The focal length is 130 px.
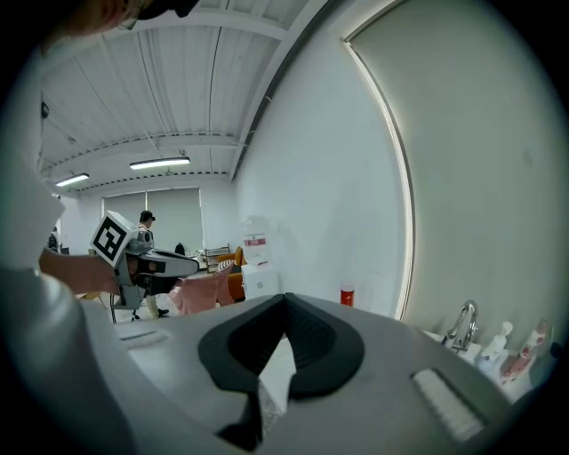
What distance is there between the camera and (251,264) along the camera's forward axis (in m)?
1.256

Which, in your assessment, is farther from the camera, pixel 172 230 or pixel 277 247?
pixel 172 230

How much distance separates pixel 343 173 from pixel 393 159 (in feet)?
0.805

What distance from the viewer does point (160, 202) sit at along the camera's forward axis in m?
3.260

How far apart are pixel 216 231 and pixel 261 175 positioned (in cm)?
299.5

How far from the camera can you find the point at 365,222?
523mm

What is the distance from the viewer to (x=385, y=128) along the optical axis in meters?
0.382

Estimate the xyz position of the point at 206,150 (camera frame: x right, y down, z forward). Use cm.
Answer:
(-173.2, -172.5, 252.2)

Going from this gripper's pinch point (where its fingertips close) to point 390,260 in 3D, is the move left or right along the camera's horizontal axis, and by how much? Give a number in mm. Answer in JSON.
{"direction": "right", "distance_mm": 419}

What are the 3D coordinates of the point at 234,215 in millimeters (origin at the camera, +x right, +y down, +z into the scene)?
(-1588, -378, 4125)

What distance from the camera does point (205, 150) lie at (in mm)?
2504

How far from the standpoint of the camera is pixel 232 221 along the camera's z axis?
4.107m

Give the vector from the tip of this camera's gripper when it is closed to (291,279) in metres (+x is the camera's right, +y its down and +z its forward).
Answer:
(0.073, 0.425, 1.068)

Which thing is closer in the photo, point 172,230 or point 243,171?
point 243,171

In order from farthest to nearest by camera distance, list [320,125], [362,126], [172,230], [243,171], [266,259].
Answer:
1. [172,230]
2. [243,171]
3. [266,259]
4. [320,125]
5. [362,126]

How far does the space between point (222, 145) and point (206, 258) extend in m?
3.141

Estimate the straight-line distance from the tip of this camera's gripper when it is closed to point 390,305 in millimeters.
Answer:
602

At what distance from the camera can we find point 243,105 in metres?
1.486

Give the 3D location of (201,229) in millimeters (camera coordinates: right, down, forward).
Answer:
(-2600, 77, 3831)

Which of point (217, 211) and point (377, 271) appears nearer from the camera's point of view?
point (377, 271)

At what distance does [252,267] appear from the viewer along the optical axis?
1.248m

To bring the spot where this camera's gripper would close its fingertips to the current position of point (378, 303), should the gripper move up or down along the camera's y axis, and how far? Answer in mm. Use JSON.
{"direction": "down", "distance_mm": 279}

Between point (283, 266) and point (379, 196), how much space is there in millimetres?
1066

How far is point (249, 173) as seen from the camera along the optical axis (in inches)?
92.08

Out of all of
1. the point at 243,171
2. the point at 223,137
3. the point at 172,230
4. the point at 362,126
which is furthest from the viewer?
the point at 172,230

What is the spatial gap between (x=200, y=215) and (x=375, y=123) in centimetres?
454.0

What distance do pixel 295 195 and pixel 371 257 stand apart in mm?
693
